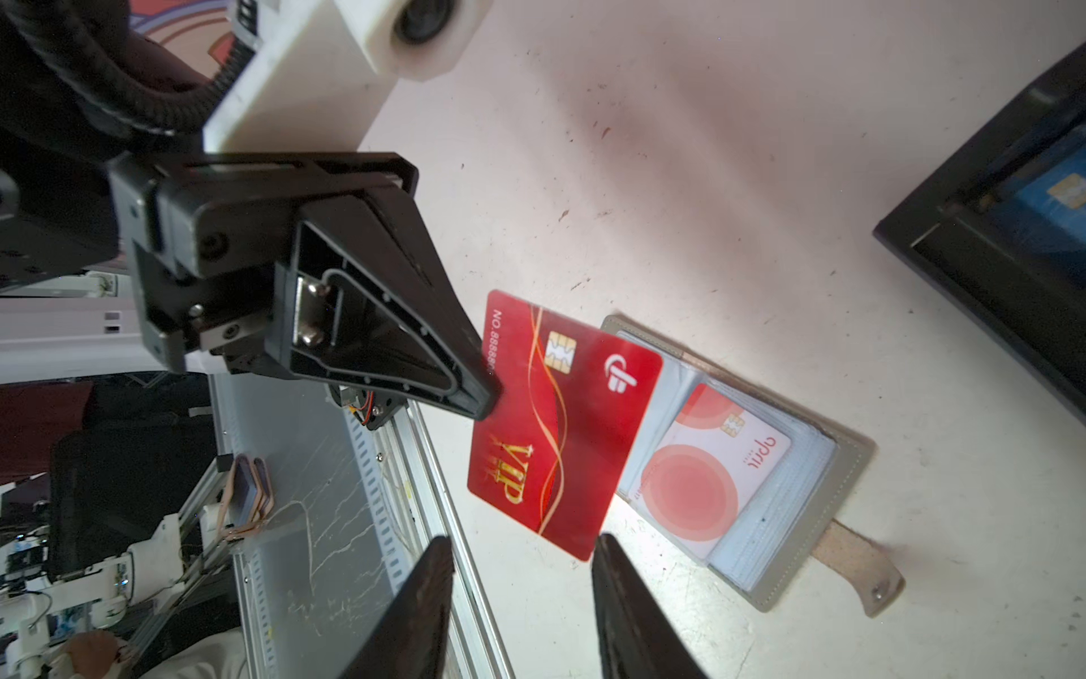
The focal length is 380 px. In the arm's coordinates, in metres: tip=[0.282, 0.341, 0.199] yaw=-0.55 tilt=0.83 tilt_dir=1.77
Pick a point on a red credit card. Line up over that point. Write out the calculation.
Red credit card: at (552, 442)
Going straight down, the gripper lands at: (582, 516)
Gap right in the image: about -0.006 m
Gap up in the image: about 0.022 m
Image right, in the arm's axes = (cos(yaw), sin(yaw)) = (cos(-0.55), sin(-0.55)) = (0.853, -0.523)
Image up, in the arm's axes = (-sin(yaw), cos(yaw)) = (0.523, 0.853)
Move = gap right * image right + gap up * image up = -0.006 * (0.853, -0.523) + 0.022 * (0.523, 0.853) = (0.006, 0.022) m
New position = tip + move = (0.282, 0.341) + (0.006, 0.022) = (0.288, 0.363) m
Distance to move = sqrt(0.006^2 + 0.022^2) = 0.023 m
Already lined up (within 0.02 m)? 0.023 >= 0.02, so no
